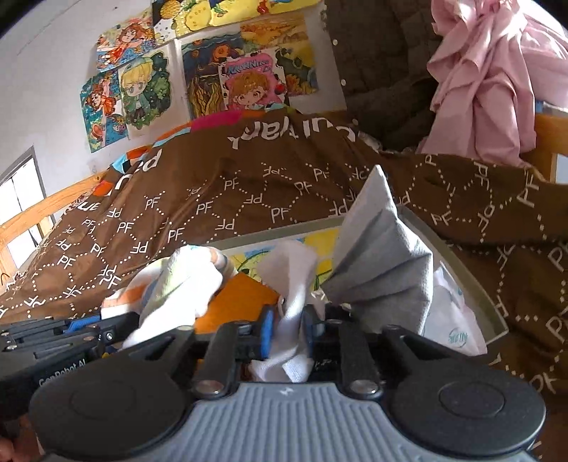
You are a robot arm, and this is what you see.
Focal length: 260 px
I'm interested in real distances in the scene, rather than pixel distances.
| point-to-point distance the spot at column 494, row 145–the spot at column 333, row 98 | 81.6 centimetres. |
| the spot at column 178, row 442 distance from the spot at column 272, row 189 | 46.0 centimetres. |
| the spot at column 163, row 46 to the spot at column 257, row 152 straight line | 84.2 centimetres. |
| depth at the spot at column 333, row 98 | 93.0 centimetres. |
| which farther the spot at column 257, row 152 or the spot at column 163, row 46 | The spot at column 163, row 46. |
